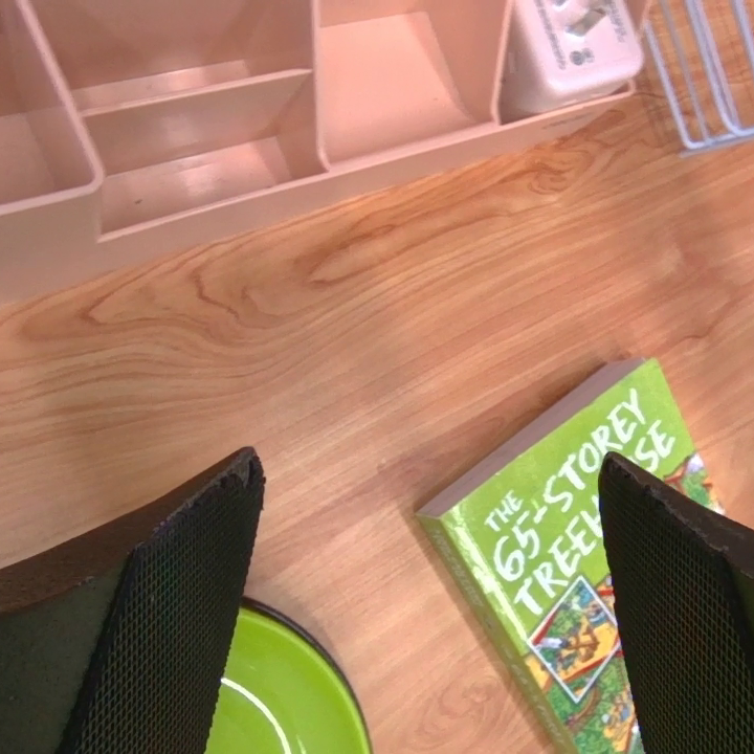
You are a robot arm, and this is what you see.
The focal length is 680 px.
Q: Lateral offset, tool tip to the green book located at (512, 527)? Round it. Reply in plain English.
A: Should be 0.03 metres to the right.
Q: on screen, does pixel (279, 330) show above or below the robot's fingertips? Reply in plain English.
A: In the 2D image, pixel (279, 330) is above the robot's fingertips.
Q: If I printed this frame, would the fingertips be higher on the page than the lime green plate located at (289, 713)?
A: Yes.
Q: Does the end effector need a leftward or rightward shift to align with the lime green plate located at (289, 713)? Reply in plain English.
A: I'd say left.
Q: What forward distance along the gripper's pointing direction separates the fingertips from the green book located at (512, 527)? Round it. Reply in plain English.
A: 0.05 metres forward.
